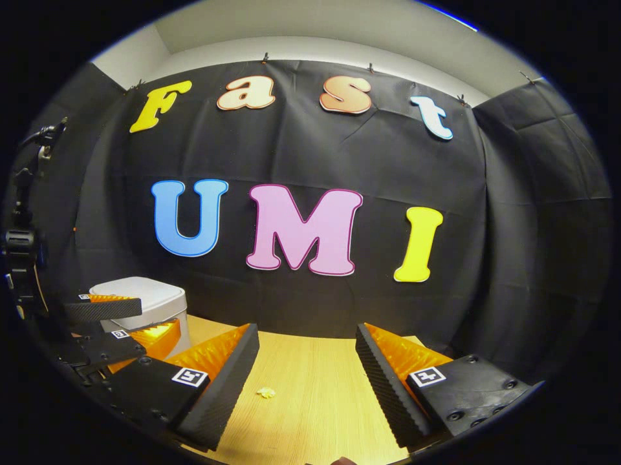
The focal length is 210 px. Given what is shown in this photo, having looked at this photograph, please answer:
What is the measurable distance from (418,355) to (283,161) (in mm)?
638

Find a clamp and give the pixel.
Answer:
[22,245]

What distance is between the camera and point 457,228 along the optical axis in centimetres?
63.6

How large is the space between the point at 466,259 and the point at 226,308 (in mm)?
954

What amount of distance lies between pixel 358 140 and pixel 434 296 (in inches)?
27.53

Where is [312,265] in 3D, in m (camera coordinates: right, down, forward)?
(0.008, 0.118, 0.640)

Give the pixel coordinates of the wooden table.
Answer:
[316, 400]

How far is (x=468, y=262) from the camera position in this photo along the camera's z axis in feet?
2.139

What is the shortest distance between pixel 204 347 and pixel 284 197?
55.7 cm

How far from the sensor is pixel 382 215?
626mm

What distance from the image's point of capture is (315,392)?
378mm

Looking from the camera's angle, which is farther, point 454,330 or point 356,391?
point 454,330

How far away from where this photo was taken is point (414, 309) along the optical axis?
0.671 metres

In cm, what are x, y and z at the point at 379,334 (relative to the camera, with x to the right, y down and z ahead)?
(4.6, 7.5, 11.6)

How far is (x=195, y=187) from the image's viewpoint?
23.39 inches

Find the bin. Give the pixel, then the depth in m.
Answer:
(162, 300), 0.311 m

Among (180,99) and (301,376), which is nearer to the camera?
(301,376)

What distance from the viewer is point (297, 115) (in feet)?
1.982

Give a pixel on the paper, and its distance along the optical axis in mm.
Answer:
(266,391), 361 mm

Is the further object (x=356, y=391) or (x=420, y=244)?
(x=420, y=244)

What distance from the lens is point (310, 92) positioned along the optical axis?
0.605 meters
